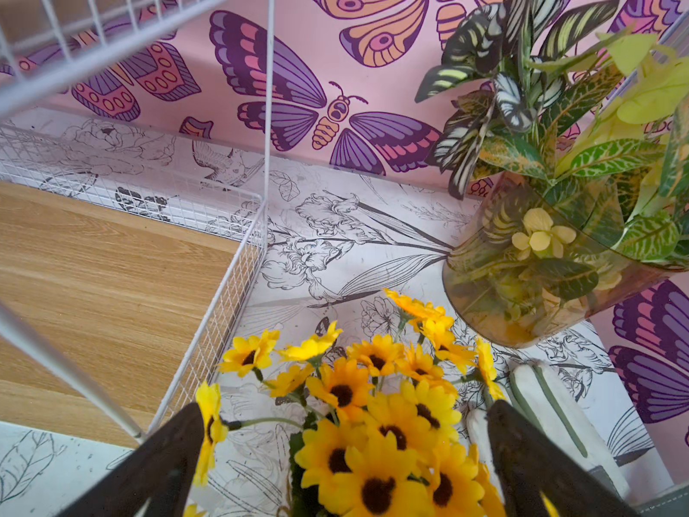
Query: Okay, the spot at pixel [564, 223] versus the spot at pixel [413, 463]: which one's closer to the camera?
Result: The spot at pixel [413, 463].
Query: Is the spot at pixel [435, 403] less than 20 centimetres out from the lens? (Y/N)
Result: Y.
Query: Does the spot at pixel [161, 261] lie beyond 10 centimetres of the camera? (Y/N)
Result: Y.
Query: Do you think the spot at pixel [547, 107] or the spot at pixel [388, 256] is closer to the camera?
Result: The spot at pixel [547, 107].
